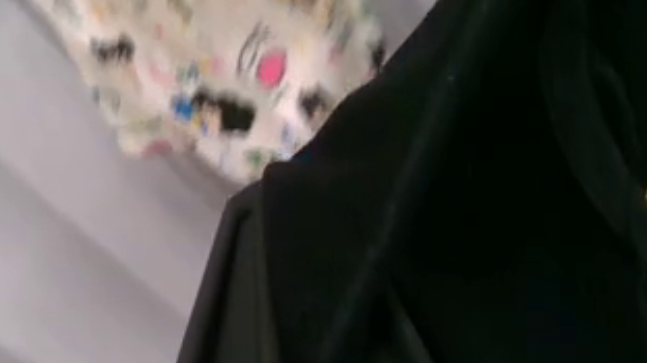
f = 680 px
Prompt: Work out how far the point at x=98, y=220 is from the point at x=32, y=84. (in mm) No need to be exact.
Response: 231

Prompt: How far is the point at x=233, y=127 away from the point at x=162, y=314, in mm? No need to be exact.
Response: 628

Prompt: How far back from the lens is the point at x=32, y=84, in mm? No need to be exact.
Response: 865

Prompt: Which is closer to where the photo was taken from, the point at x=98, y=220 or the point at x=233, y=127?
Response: point at x=233, y=127

